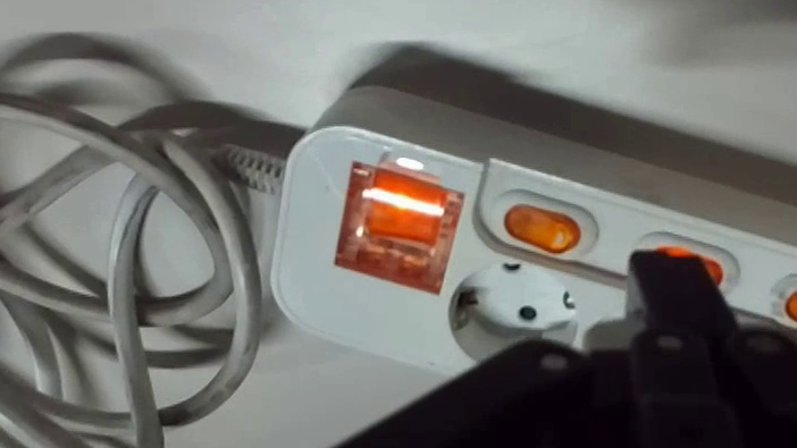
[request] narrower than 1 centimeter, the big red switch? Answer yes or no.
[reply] no
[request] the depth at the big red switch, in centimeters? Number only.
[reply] 24
